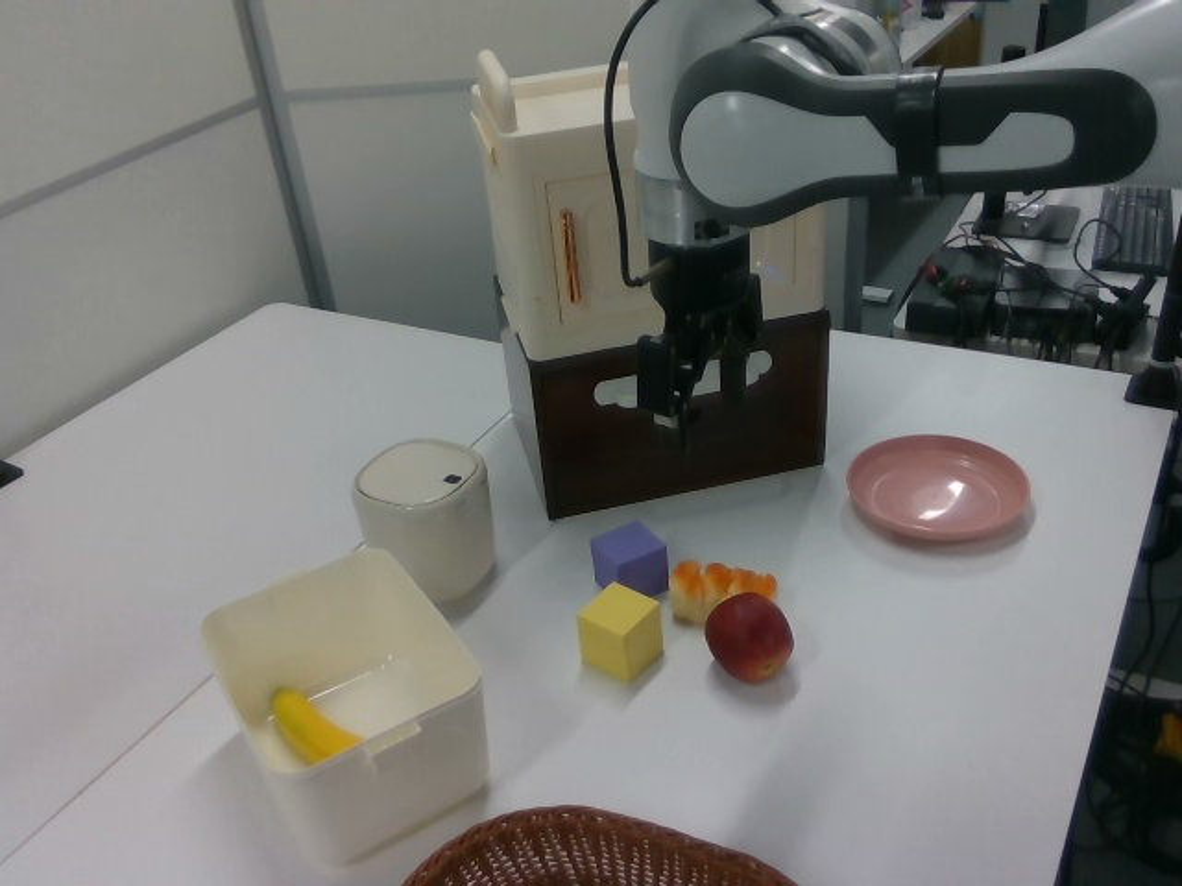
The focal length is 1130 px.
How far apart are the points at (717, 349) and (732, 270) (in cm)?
8.3
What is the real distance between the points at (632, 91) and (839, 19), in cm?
14.3
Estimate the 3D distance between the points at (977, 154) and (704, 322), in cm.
29.0
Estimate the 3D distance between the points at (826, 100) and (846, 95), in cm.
1.1
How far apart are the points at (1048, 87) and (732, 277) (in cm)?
28.7
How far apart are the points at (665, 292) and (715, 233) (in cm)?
6.5
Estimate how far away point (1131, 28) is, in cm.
57.0
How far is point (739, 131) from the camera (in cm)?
62.8
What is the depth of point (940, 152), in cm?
59.6
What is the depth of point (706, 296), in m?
0.816
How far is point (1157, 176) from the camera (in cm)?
58.8
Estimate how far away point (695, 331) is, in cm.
84.1
